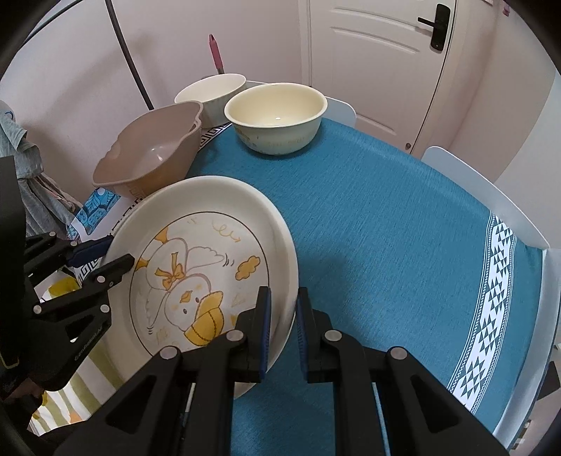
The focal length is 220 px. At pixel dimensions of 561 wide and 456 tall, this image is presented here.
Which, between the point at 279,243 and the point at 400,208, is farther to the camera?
the point at 400,208

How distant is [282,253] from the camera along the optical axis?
0.425 feet

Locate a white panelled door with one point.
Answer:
(379, 63)

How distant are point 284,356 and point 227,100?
0.305 meters

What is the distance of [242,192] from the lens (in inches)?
6.03

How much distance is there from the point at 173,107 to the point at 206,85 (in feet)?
0.307

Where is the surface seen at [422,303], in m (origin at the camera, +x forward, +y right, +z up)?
(0.152, 0.126, -0.057)

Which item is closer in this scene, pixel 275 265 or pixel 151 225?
pixel 275 265

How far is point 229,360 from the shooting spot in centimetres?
6.7

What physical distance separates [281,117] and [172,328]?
267 mm

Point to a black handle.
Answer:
(435, 26)

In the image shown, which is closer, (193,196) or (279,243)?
(279,243)

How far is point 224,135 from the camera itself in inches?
10.75

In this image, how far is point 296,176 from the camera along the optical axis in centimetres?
22.5

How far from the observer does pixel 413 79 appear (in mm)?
710

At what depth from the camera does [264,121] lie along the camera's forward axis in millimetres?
249

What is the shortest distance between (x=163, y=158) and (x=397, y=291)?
32.7 cm

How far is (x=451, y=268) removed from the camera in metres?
0.162

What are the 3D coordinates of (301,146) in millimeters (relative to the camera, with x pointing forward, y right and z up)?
(227, 25, 104)
